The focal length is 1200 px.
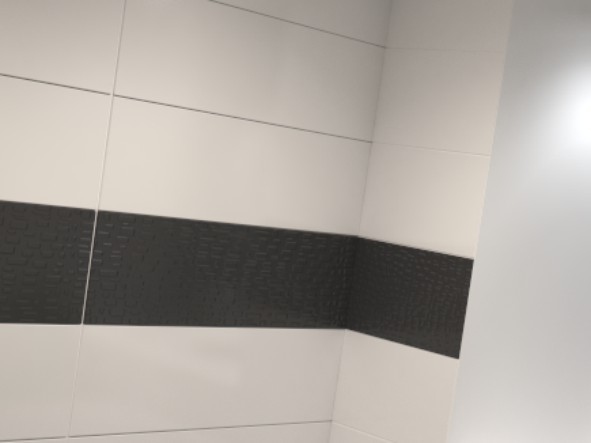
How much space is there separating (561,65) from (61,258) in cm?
148

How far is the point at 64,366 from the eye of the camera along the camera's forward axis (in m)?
2.97

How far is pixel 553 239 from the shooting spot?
3.47 metres

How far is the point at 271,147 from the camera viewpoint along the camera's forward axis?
10.9 feet

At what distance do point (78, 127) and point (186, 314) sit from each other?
0.59 m

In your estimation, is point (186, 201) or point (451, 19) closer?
point (186, 201)

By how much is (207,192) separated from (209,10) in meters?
0.46

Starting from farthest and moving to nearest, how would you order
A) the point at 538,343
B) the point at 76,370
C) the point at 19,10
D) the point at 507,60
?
the point at 538,343, the point at 507,60, the point at 76,370, the point at 19,10

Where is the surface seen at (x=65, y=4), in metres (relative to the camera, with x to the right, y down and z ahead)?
(-0.52, -0.50, 2.85)

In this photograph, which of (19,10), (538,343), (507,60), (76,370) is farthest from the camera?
(538,343)

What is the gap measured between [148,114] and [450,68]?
87 cm

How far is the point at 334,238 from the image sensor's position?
3510 mm

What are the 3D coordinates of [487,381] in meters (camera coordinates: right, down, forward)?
(0.54, 0.45, 3.34)

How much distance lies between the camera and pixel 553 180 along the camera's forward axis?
11.3ft

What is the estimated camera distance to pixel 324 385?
11.7 ft

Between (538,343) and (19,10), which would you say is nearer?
(19,10)

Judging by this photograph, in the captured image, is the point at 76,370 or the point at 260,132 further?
the point at 260,132

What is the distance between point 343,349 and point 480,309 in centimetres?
49

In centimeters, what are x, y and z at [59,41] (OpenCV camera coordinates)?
(-54, -41, 285)

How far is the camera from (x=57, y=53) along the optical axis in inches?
112

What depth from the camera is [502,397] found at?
3400 millimetres

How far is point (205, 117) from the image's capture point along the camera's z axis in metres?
3.15

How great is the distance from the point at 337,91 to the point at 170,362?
2.96ft
